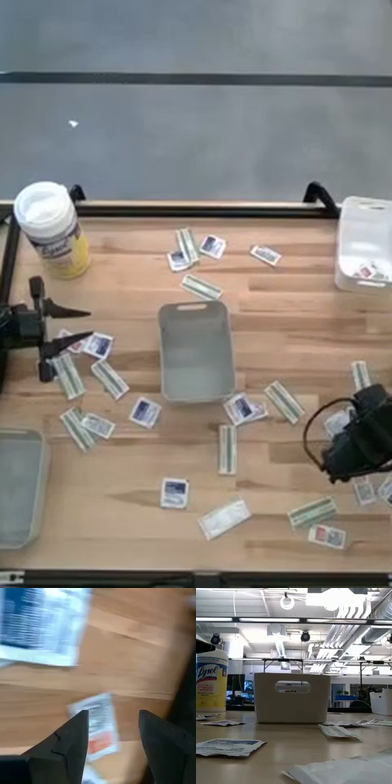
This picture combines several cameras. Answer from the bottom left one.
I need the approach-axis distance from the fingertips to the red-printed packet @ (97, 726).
3.0 cm

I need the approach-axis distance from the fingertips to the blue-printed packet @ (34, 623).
1.1 cm

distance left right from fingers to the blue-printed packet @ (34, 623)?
4.8 cm to the left

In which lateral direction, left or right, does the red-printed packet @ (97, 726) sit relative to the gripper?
left

